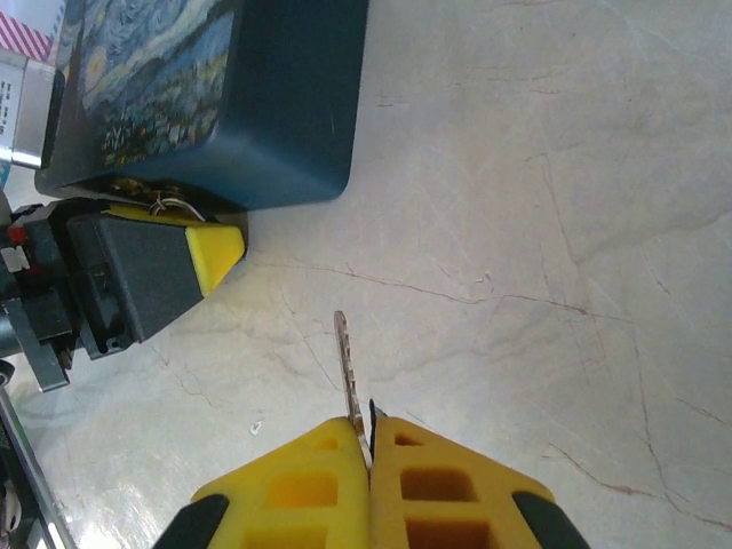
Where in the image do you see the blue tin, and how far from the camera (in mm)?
(206, 103), 158 mm

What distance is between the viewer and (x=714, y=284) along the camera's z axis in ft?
0.416

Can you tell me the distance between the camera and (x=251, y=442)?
8.83 inches

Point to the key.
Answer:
(347,372)

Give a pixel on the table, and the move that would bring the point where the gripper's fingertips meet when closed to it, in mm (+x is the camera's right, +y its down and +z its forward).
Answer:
[549, 229], offset (64, -51, 64)

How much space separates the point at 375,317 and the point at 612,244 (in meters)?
0.093

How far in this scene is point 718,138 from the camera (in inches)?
5.19

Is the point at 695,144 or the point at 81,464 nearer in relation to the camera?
the point at 695,144

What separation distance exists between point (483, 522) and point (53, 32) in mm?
744

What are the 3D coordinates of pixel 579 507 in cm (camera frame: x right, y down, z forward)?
(6.7, 7.1, 13.7)

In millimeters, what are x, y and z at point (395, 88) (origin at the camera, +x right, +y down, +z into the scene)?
(16, -87, 207)

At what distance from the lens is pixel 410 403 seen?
0.580ft

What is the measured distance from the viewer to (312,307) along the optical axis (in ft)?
0.704

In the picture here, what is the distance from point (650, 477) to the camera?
12.8 cm

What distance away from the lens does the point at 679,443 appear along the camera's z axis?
126 mm

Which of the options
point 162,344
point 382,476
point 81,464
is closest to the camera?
point 382,476

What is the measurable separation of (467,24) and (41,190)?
0.230 metres

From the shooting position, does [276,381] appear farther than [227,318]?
No

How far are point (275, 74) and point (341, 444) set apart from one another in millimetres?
140

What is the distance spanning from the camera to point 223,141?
0.155 m
